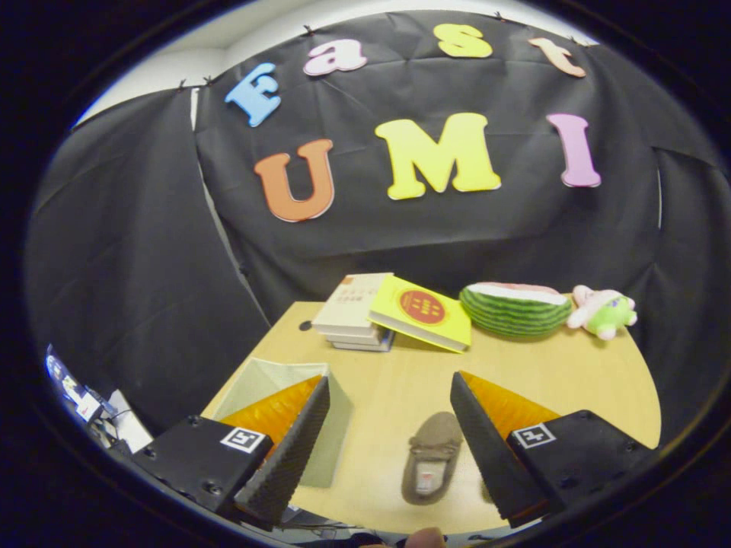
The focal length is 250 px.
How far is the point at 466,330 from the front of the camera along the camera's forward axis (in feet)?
1.863

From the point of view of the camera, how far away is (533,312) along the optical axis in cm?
46.0

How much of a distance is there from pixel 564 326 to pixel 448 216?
1.672 feet

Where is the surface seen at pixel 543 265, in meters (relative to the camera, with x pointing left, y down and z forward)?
(-0.596, -0.041, 0.689)

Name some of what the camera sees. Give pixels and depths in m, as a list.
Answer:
- shoe (431, 459): 0.209 m
- box (338, 426): 0.389 m
- table (577, 380): 0.331 m

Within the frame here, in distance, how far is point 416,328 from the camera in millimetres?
549

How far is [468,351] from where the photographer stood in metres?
0.549

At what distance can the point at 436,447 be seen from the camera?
8.50 inches

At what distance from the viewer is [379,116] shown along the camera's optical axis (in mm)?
642

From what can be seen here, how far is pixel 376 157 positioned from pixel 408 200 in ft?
0.632

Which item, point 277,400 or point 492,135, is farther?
point 492,135

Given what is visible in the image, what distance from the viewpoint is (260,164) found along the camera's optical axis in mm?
828

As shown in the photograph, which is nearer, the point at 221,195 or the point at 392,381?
the point at 392,381

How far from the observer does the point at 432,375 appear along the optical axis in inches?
20.03

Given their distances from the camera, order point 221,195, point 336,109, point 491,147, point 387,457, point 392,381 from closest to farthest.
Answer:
point 387,457
point 392,381
point 491,147
point 336,109
point 221,195

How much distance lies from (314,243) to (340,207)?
0.634ft

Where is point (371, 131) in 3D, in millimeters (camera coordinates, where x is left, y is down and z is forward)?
(-6, -522, 674)

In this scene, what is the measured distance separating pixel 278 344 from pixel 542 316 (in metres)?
0.779
